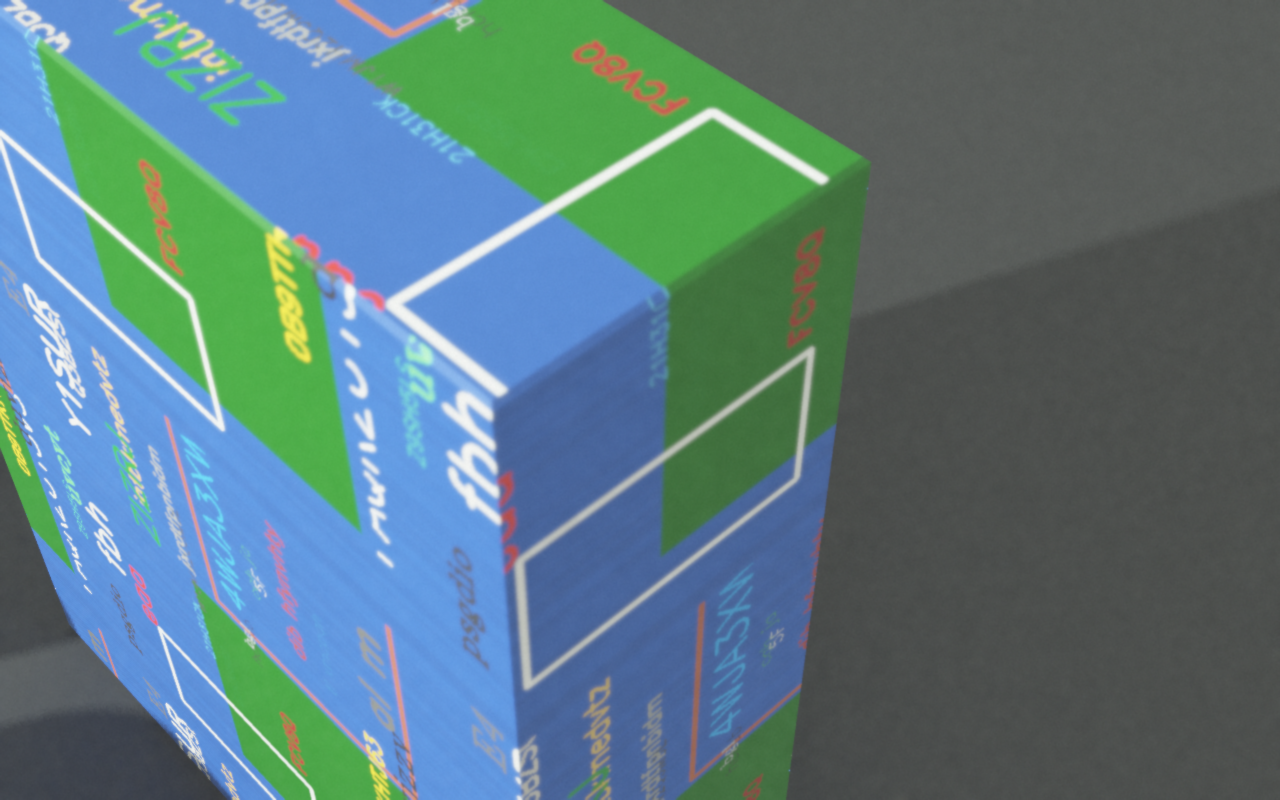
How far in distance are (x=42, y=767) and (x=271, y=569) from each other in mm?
152

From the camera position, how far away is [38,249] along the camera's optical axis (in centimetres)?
26.5

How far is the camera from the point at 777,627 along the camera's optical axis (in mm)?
262

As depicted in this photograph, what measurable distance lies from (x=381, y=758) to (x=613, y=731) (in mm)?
48

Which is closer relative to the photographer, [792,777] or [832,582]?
[792,777]

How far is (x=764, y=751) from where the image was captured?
0.942ft

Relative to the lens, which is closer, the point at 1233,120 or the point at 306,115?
the point at 306,115

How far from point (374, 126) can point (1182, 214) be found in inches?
14.31

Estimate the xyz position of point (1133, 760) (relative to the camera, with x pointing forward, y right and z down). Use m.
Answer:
(0.383, 0.110, 0.080)

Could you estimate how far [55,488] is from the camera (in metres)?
0.342

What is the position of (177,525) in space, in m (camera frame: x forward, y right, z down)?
(0.288, -0.077, 0.021)

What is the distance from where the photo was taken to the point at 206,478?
261 millimetres

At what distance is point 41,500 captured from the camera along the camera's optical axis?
35.7 cm

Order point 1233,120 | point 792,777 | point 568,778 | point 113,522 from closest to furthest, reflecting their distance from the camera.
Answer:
point 568,778 < point 113,522 < point 792,777 < point 1233,120

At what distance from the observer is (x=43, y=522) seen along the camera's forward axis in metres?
0.367

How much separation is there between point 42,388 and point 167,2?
107 millimetres

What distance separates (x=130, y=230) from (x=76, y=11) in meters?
0.029

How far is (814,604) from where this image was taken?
0.412 m

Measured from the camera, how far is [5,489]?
0.435 metres

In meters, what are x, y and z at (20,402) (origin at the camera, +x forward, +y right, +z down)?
(0.326, -0.117, 0.000)

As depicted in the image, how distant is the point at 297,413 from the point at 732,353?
5.6cm

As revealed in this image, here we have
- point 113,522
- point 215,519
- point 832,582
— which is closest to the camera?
point 215,519
